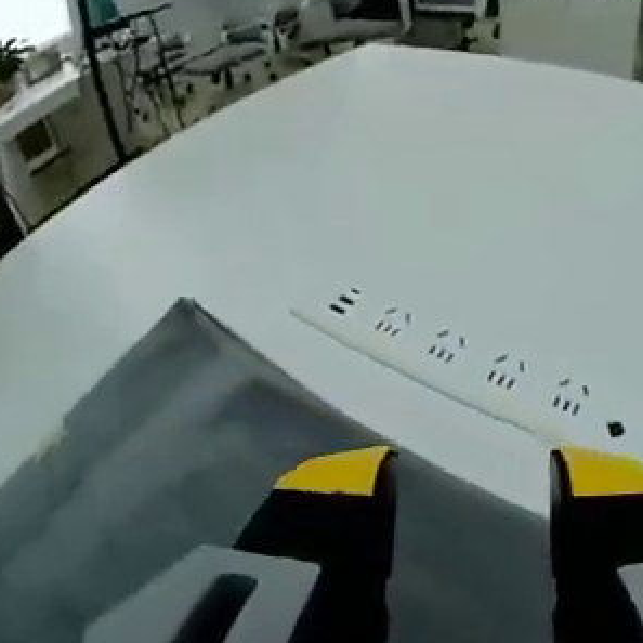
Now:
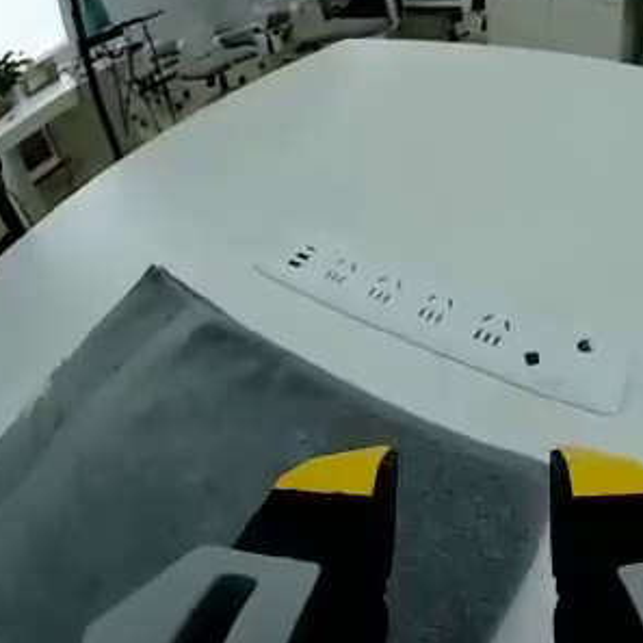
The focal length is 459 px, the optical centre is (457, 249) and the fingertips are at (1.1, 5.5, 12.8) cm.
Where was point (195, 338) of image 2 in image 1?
[223, 380]
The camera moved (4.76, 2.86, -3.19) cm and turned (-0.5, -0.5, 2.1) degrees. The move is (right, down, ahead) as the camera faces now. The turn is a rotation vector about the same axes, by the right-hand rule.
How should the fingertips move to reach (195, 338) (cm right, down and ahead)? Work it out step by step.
Match in image 1: (223, 380)
Lens distortion: too large to triangulate
Estimated depth ~ 29.4 cm
Right of the camera ~ -19.3 cm
Down from the camera ~ 6.6 cm
Offset = (right, down, depth) - fingertips = (-19.3, 6.6, 29.4) - (1.1, 5.5, 12.8) = (-20.4, 1.1, 16.6) cm
Is that point where the fingertips would close? no
